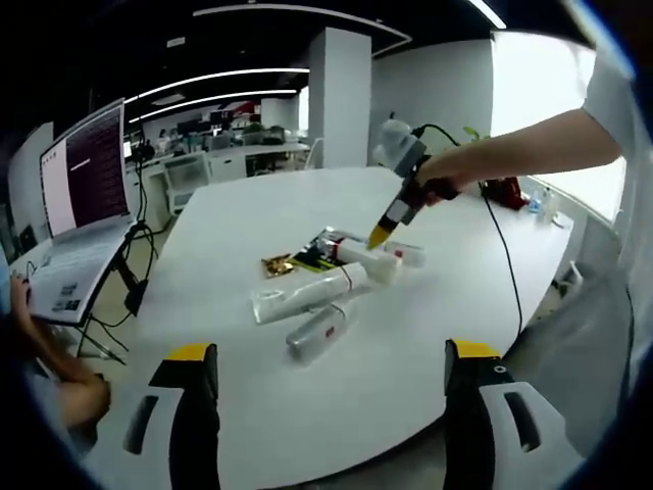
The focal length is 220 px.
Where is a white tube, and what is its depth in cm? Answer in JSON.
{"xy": [287, 296], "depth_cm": 33.6}
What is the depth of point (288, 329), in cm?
28.7
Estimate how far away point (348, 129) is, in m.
2.744
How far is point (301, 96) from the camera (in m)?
5.247
